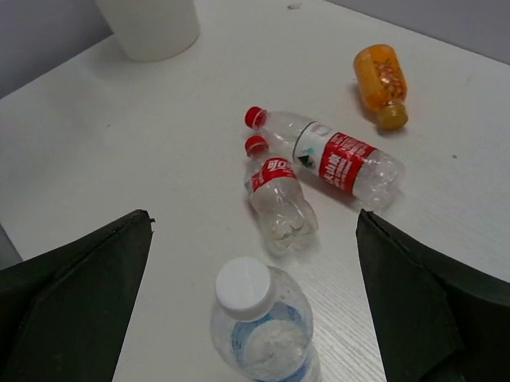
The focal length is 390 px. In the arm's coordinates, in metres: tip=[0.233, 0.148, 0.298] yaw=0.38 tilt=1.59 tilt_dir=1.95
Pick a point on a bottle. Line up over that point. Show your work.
Bottle: at (265, 333)
Where the gripper would land: (277, 299)
Offset right in the picture ≈ -0.011 m
Offset up in the picture ≈ -0.006 m
Picture right, in the arm's axes = (cos(yaw), sin(yaw)) = (cos(0.38), sin(0.38)) = (0.929, 0.371)
Picture up, in the arm's axes = (-sin(yaw), cos(yaw)) = (-0.371, 0.929)
Move = offset right × picture right + offset up × picture up = -0.011 × (0.929, 0.371) + (-0.006) × (-0.371, 0.929) = (-0.008, -0.010) m
Target = tip + move = (0.233, 0.148) + (-0.008, -0.010) = (0.225, 0.138) m
Length of the move = √((-0.008)² + (-0.010)²) = 0.013 m
Lined up already (within 0.02 m)? 0.013 < 0.02, so yes
